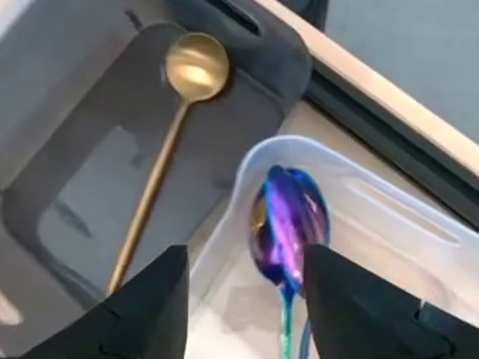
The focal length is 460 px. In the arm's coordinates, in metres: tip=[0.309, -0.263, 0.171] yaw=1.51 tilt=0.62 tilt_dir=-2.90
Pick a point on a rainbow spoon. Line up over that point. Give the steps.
Rainbow spoon: at (287, 242)
Where the gripper would land: (280, 274)
Error right in the image ≈ 0.004 m
Error up in the image ≈ 0.015 m
Image right, in the arm's axes = (cos(yaw), sin(yaw)) = (cos(1.51), sin(1.51)) = (0.061, 0.998)
Image up, in the arm's axes = (-sin(yaw), cos(yaw)) = (-0.998, 0.061)
Move = error right · image right + error up · image up = 0.004 · (0.061, 0.998) + 0.015 · (-0.998, 0.061) = (-0.015, 0.005) m
New position = tip + move = (0.309, -0.263) + (-0.015, 0.005) = (0.294, -0.258) m
Length of the move = √((-0.015)² + 0.005²) = 0.016 m
Lined up before the move (within 0.02 m)? 0.016 < 0.02, so yes
